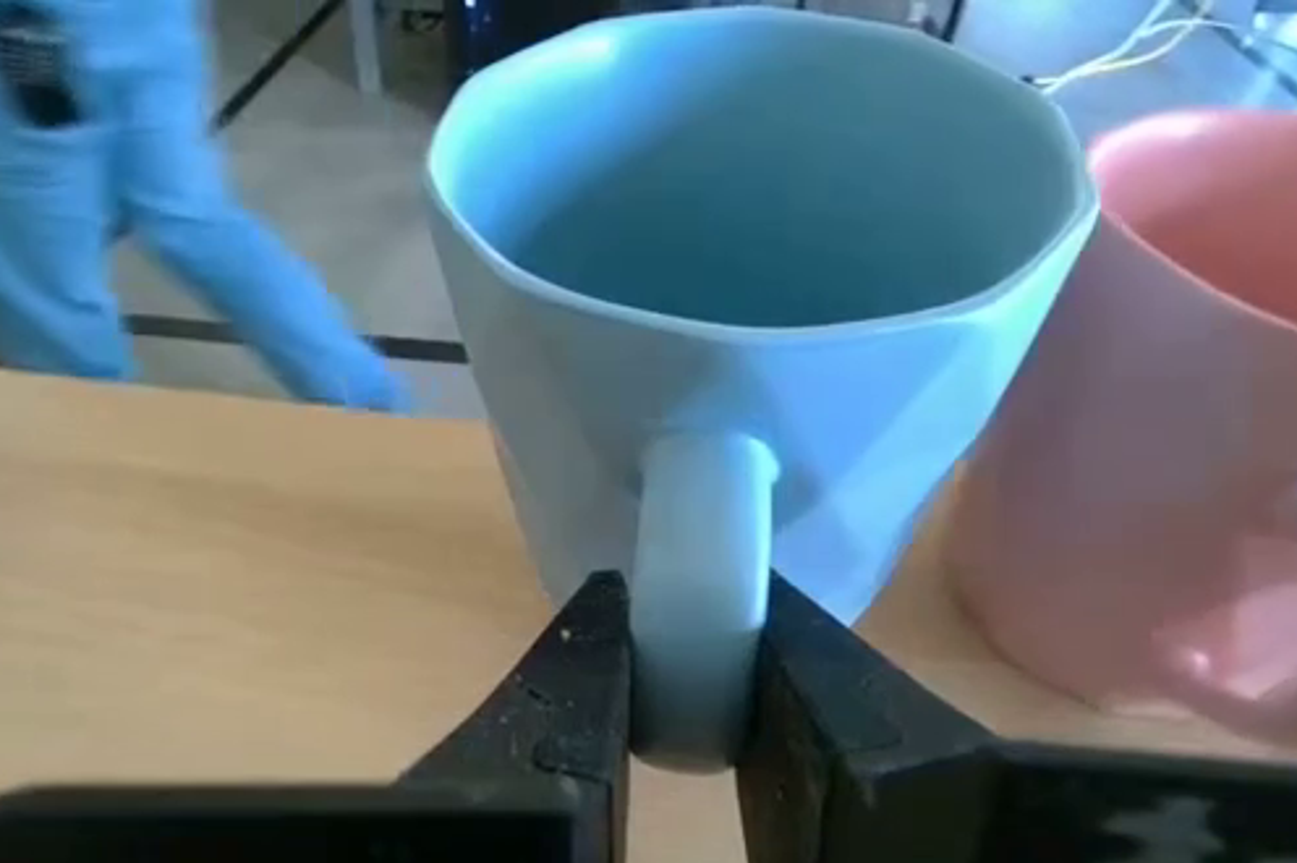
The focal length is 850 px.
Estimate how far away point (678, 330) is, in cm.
9.4
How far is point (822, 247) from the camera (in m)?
0.158
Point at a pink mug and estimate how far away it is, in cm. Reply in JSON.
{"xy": [1219, 472], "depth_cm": 13.2}
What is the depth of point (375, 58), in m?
2.744
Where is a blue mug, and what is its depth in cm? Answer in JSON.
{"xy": [749, 367], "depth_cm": 9.5}
